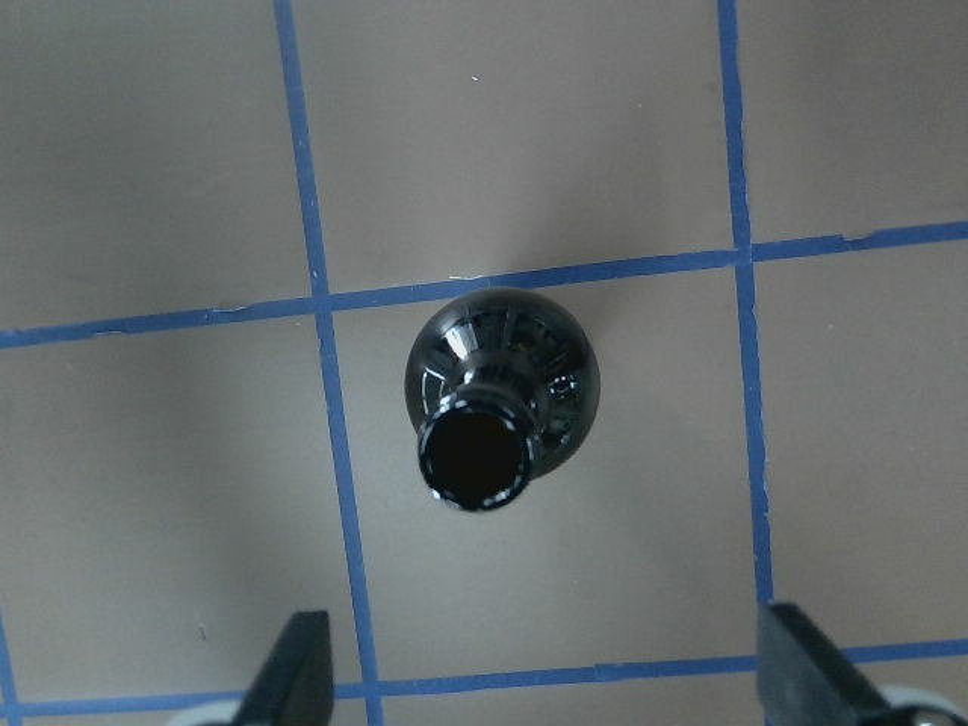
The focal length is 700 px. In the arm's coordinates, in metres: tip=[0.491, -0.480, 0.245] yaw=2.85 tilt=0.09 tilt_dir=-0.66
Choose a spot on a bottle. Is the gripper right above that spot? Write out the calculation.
Bottle: at (505, 431)
Spot straight below the gripper: (547, 437)
Gap right in the picture: about -0.008 m
Gap up in the picture: about 0.044 m
Picture right, in the arm's axes = (cos(yaw), sin(yaw)) = (cos(2.85), sin(2.85)) = (-0.958, 0.287)
Picture up, in the arm's axes = (-sin(yaw), cos(yaw)) = (-0.287, -0.958)
Move = gap right * picture right + gap up * picture up = -0.008 * (-0.958, 0.287) + 0.044 * (-0.287, -0.958) = (-0.005, -0.044) m
Target = tip + move = (0.491, -0.480) + (-0.005, -0.044) = (0.486, -0.524) m
Distance to move = sqrt((-0.005)^2 + (-0.044)^2) = 0.044 m
Lined up (within 0.02 m)? 0.044 >= 0.02, so no
